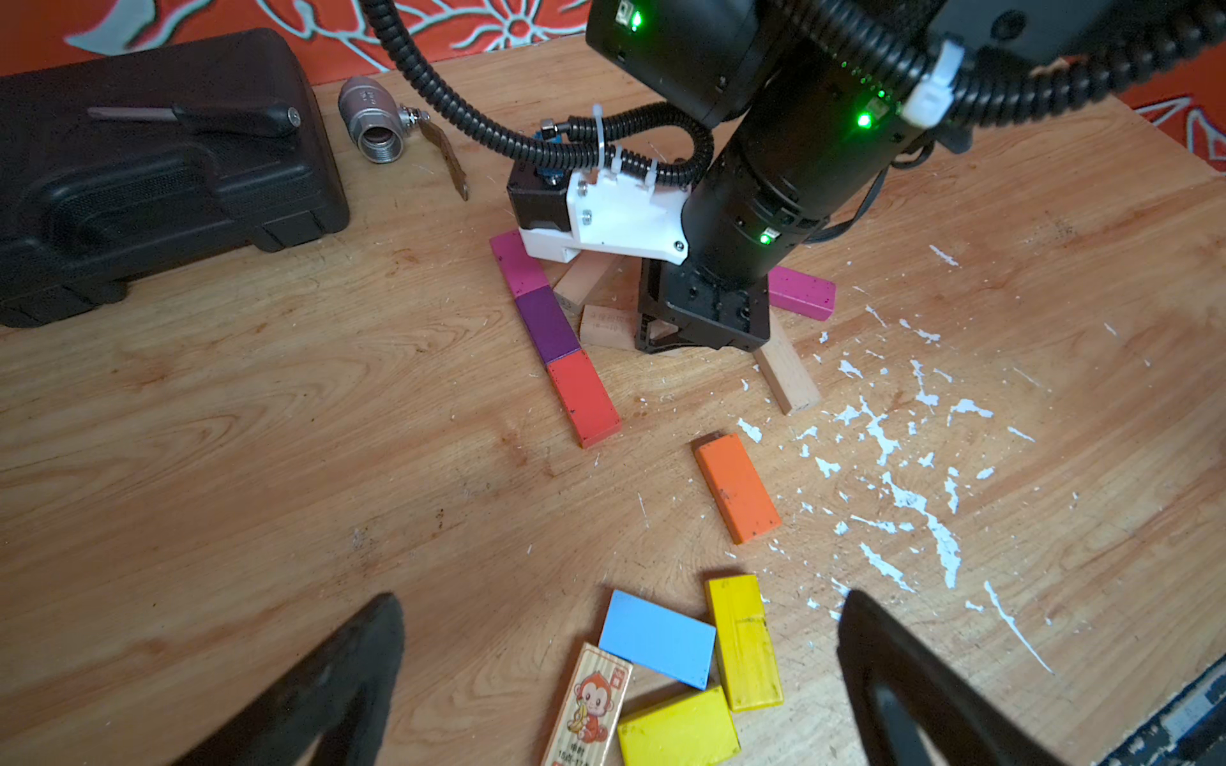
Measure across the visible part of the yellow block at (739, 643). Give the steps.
Actual span ≈ 3.0 cm
Edges: (716, 649), (769, 636)
Span in pixels = √((769 − 716)² + (649 − 636)²) = 55 px
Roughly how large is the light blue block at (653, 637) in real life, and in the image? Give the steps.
Actual span ≈ 5.9 cm
Edges: (606, 619), (710, 659)
Span in pixels = √((710 − 606)² + (659 − 619)²) = 111 px
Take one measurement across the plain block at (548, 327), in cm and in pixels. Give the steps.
Actual span ≈ 5.6 cm
Edges: (531, 291), (563, 356)
Span in pixels = √((563 − 531)² + (356 − 291)²) = 72 px
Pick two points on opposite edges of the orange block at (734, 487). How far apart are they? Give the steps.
Actual span ≈ 3.1 cm
Edges: (714, 497), (758, 477)
Span in pixels = √((758 − 714)² + (497 − 477)²) = 48 px
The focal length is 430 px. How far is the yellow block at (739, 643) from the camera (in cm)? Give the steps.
Distance = focal length × actual span / span in pixels = 430 × 3.0 / 55 = 23.5 cm
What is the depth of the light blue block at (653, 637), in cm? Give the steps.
Distance = focal length × actual span / span in pixels = 430 × 5.9 / 111 = 22.9 cm
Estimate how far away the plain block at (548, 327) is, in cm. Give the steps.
Distance = focal length × actual span / span in pixels = 430 × 5.6 / 72 = 33.4 cm
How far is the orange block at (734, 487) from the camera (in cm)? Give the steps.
Distance = focal length × actual span / span in pixels = 430 × 3.1 / 48 = 27.8 cm
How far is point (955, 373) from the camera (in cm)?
33.1
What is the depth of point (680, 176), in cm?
20.4
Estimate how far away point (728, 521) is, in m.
0.27
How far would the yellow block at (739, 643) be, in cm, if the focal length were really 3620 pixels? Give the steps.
Distance = focal length × actual span / span in pixels = 3620 × 3.0 / 55 = 197.5 cm
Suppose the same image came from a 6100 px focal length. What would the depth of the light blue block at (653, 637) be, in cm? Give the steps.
Distance = focal length × actual span / span in pixels = 6100 × 5.9 / 111 = 324.2 cm
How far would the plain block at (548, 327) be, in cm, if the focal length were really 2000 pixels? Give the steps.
Distance = focal length × actual span / span in pixels = 2000 × 5.6 / 72 = 155.6 cm
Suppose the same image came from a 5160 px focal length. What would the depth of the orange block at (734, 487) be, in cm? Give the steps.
Distance = focal length × actual span / span in pixels = 5160 × 3.1 / 48 = 333.2 cm
